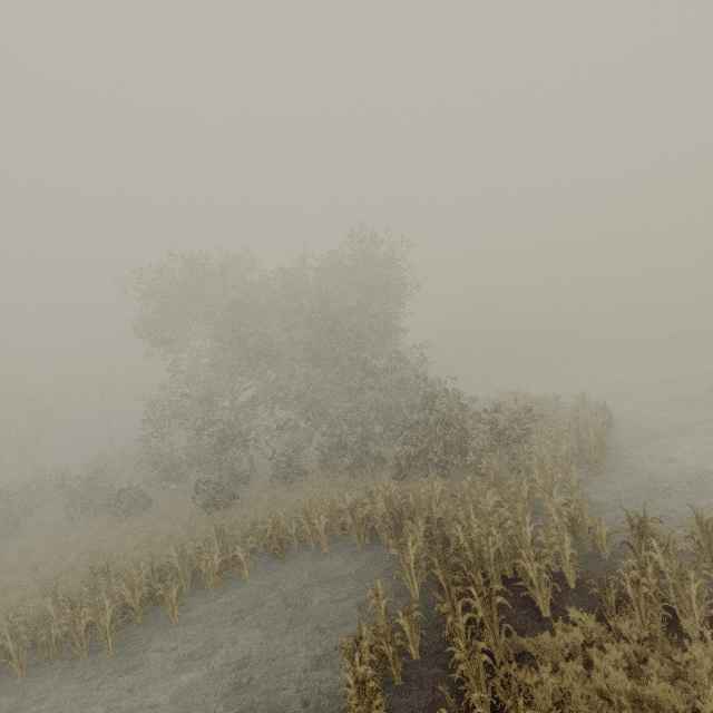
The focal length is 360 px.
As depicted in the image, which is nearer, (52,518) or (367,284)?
(367,284)

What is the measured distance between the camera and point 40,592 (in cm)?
1504

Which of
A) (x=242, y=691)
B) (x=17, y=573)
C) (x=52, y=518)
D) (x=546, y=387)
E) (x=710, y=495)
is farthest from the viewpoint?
(x=546, y=387)

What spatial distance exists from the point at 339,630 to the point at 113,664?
6803mm

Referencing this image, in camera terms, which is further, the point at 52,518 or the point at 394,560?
the point at 52,518

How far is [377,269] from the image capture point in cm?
2484

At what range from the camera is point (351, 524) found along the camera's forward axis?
44.5 ft

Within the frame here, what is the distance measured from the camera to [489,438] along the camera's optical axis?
672 inches

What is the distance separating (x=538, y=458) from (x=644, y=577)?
23.3 ft

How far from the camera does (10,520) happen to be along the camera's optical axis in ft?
81.0

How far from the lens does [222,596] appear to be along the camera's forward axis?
12.6 meters

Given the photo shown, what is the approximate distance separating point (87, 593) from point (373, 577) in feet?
30.2

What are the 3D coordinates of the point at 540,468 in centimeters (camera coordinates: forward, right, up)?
(1448, 749, -455)

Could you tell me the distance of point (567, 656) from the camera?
7406 mm

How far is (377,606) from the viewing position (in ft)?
28.9

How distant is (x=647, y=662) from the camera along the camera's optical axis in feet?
22.7

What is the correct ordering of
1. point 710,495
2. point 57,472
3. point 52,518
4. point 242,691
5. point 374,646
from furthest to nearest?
point 57,472 → point 52,518 → point 710,495 → point 242,691 → point 374,646

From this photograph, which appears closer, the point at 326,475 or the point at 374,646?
the point at 374,646

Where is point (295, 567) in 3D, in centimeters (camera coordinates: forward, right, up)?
(1345, -229, -796)

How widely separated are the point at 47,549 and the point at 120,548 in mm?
6714

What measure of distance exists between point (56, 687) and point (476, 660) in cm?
1163

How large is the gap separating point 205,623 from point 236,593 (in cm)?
141
